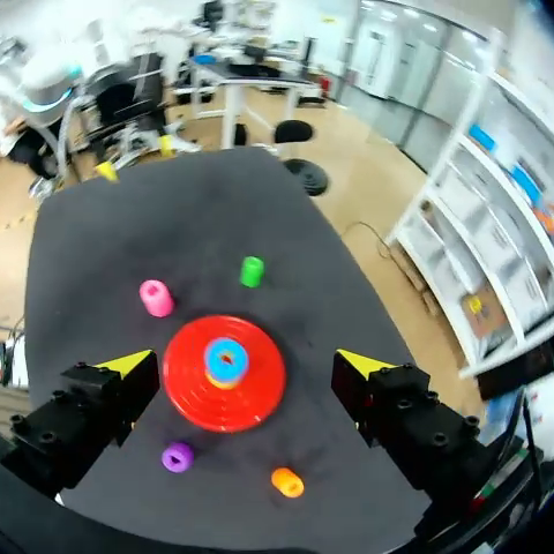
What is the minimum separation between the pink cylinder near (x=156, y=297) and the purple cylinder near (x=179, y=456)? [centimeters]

18.9

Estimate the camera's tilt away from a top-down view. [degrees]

33

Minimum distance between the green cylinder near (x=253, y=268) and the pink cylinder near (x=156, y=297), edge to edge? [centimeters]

11.8

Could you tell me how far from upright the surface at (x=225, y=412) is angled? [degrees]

88

